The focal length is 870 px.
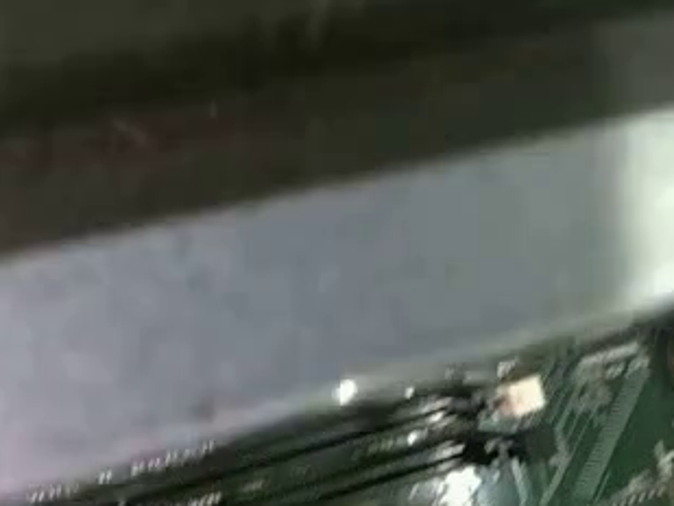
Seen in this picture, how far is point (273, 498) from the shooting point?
0.173m

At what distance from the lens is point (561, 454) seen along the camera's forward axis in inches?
7.61

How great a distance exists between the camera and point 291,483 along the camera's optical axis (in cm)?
17.5

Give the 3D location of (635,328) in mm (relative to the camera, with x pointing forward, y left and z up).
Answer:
(201, -68, -17)

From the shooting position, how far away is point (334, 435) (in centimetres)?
17.3

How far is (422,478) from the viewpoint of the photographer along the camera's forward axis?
18.3 cm

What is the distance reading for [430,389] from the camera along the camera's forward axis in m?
0.183

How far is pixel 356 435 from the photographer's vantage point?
0.173 metres

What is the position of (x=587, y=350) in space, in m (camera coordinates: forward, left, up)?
(0.198, -0.056, -0.022)

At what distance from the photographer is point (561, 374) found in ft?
0.642

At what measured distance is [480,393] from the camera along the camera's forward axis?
0.179 metres

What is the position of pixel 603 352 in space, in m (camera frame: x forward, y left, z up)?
(0.199, -0.060, -0.022)
